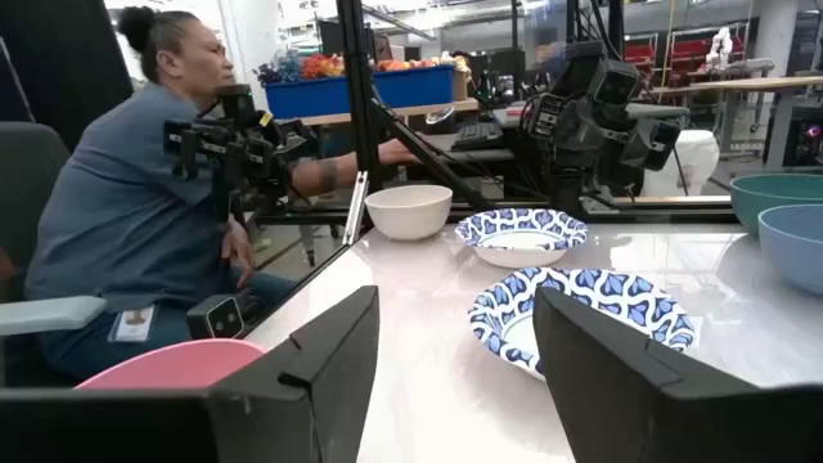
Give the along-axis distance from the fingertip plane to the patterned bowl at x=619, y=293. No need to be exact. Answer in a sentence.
Only counting the approach direction, the patterned bowl at x=619, y=293 is forward of the fingertip plane by 25 cm.
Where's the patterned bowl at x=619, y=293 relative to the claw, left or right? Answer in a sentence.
With the gripper as reference, the patterned bowl at x=619, y=293 sits to the right.
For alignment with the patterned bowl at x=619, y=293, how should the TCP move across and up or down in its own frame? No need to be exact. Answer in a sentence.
It's 18 cm right and 14 cm down in the gripper's frame.
